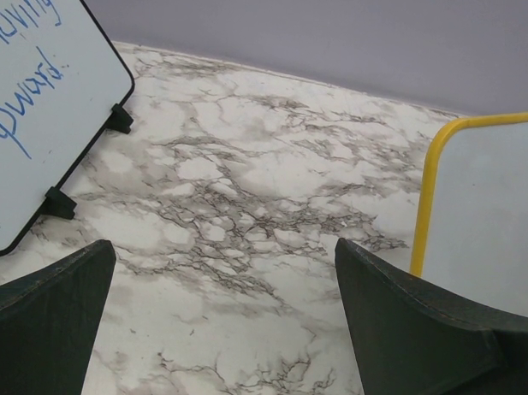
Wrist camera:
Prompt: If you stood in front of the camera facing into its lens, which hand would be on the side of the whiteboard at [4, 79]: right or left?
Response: right

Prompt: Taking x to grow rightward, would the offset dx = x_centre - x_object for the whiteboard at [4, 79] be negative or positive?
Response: positive

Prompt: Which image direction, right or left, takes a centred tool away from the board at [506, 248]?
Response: left

